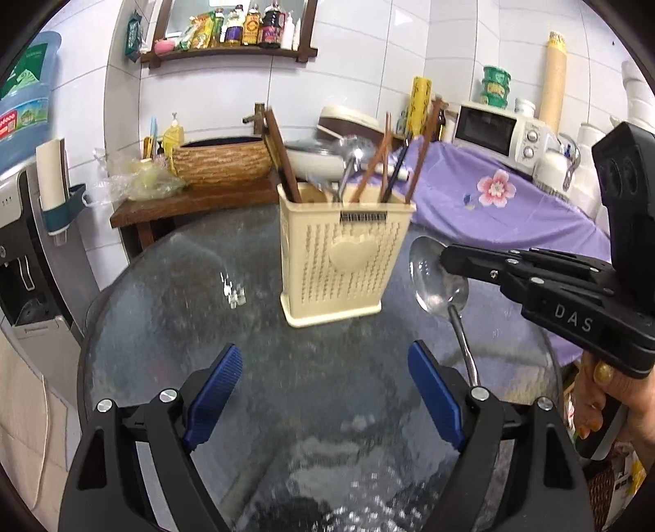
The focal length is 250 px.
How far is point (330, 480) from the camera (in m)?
0.165
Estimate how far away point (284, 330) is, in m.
0.304
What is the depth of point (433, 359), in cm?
9.7
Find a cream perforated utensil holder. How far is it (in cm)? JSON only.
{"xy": [339, 252], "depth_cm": 26.2}
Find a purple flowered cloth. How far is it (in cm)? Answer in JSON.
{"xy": [469, 198], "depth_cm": 83.5}
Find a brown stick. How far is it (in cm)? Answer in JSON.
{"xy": [376, 159], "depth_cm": 24.1}
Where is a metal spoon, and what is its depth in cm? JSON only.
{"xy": [442, 292], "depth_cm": 14.8}
